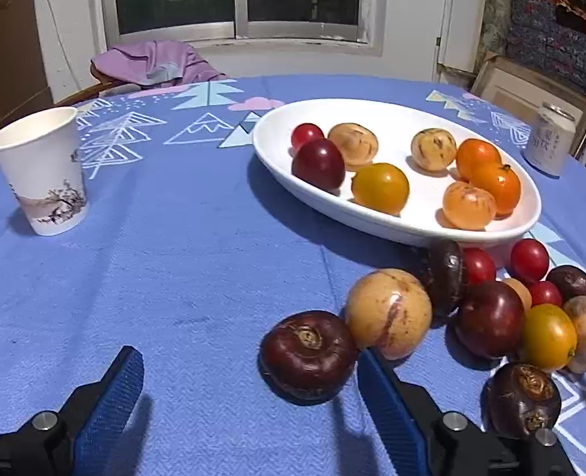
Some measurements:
### how far away is the paper cup @ 44,171 from the camera in this shot
1) 18.5 cm 2) 10.7 cm
1

### Which object lies further away from the lens, the dark brown fruit @ 306,355 or pixel 340,50?
1) pixel 340,50 2) the dark brown fruit @ 306,355
1

### i need the depth for pixel 472,23
1) 121.7 cm 2) 73.5 cm
1

### What is the distance between the camera and pixel 96,288?
1) 4.8 cm 2) 2.5 cm 3) 9.3 cm 4) 17.8 cm
4

### Range to pixel 265,149?
1) 26.1 cm 2) 13.9 cm 3) 91.6 cm 4) 48.9 cm
1

### The paper cup @ 44,171 and the dark brown fruit @ 306,355: distance?
1) 20.1 cm 2) 34.3 cm 3) 11.8 cm
1

### How far is pixel 77,411 from me, looking through this camera?
1) 6.7 cm 2) 4.7 cm 3) 2.4 cm 4) 3.4 cm
1

### How much further away from here is pixel 162,2 than pixel 228,172?
1) 35.2 cm 2) 82.1 cm 3) 53.8 cm
2

